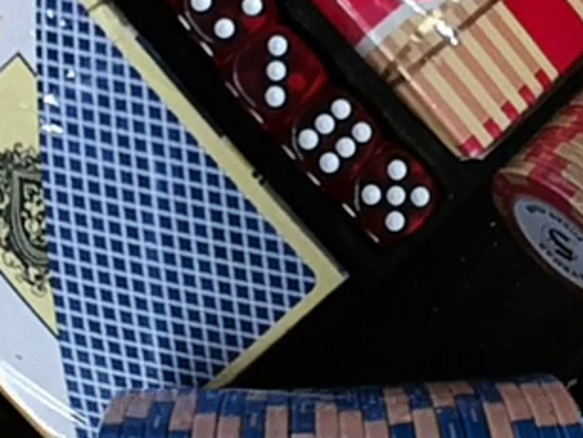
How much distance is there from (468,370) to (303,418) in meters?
0.05

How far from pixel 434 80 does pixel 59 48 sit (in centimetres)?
6.9

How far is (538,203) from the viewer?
0.379ft

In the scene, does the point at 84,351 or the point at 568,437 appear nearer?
the point at 568,437

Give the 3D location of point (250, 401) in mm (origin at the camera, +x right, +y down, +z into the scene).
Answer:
(-6, 27, 92)

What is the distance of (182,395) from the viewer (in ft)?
0.31

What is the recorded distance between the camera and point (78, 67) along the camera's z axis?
109mm

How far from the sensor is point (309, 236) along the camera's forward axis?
11.6 centimetres

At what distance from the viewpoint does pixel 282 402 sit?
92 mm

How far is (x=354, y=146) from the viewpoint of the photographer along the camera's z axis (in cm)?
12.0

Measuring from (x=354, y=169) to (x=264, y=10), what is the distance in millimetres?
35

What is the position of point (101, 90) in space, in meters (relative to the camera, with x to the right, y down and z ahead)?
(-0.034, -0.022, 0.110)

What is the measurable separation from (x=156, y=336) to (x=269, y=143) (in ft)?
0.14

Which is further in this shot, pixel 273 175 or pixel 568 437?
pixel 273 175

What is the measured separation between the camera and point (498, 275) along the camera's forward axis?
13.0cm

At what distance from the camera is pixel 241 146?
12.0cm

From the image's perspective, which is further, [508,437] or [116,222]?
[116,222]

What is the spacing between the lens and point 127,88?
111mm

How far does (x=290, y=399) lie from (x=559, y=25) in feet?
0.29

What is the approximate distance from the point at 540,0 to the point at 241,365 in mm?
92

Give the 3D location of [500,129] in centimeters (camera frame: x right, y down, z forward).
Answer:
(4.0, -1.7, 11.8)
